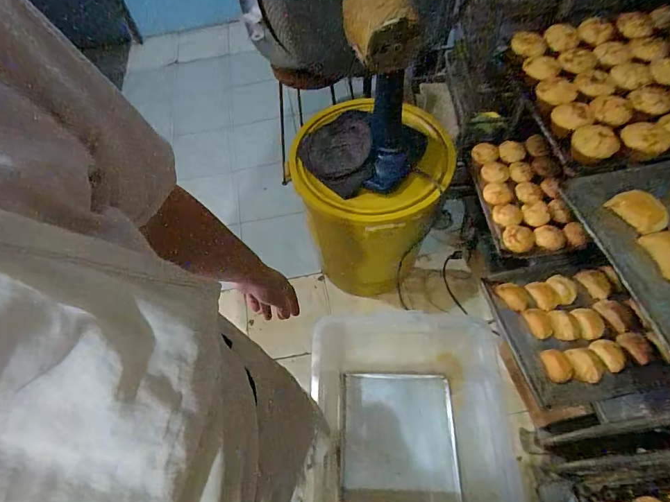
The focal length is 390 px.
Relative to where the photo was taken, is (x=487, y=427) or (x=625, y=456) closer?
(x=625, y=456)

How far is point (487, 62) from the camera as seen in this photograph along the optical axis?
106.0 cm

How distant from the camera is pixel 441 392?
119.5 centimetres

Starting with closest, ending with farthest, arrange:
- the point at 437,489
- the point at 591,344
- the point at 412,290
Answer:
the point at 591,344
the point at 437,489
the point at 412,290

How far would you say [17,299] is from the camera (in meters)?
0.128

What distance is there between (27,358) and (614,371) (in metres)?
1.048

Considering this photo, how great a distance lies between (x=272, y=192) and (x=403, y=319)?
921mm

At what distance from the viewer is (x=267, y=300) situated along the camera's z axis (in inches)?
24.70

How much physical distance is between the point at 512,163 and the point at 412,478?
3.001 ft

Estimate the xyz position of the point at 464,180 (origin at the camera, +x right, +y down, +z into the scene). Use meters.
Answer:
(0.450, -0.244, 1.359)

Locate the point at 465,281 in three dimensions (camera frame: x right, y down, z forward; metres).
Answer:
(0.463, 0.110, 1.387)

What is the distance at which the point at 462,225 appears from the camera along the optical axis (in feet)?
4.843

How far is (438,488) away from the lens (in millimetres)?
1082

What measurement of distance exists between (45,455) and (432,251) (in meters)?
1.449

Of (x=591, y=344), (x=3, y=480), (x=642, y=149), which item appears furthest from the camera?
(x=591, y=344)

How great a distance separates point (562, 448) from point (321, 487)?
66.3cm

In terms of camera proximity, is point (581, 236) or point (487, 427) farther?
point (487, 427)

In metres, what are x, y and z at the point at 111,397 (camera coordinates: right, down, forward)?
(-0.093, 0.061, 0.159)

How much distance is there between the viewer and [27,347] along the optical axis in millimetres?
128

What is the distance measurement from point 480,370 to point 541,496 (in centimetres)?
33.2

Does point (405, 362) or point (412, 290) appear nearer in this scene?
point (405, 362)

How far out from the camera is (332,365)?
1.254m

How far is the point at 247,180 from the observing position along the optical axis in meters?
1.691
